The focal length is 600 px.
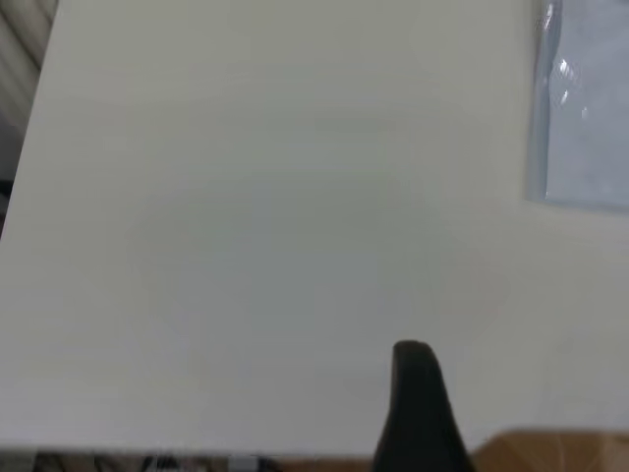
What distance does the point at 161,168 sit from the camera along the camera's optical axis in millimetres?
565

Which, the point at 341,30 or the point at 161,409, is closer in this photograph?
the point at 161,409

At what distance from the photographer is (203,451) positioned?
0.472 metres

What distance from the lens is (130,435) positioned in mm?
481

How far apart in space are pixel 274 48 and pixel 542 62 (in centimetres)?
26.2

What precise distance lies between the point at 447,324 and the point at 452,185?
130mm

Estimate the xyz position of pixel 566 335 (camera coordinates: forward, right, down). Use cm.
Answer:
(49.8, 20.1, 7.6)

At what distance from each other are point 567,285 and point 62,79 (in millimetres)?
515

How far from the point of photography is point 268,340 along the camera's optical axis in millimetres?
504

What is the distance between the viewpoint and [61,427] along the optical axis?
0.485 m

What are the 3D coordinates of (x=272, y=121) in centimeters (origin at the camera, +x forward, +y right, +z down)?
(58.0, -4.7, -11.7)

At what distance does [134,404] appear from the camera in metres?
0.490

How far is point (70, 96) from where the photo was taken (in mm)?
598

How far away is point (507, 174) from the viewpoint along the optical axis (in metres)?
0.551

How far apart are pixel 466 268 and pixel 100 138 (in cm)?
36.2

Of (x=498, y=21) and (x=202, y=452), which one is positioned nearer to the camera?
(x=202, y=452)

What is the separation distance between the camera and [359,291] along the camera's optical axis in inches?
20.37

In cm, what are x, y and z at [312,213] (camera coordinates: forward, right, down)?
(54.5, -0.8, -2.7)

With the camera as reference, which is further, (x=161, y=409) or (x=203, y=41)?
(x=203, y=41)

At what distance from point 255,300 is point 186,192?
124 mm

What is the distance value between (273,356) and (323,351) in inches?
1.64
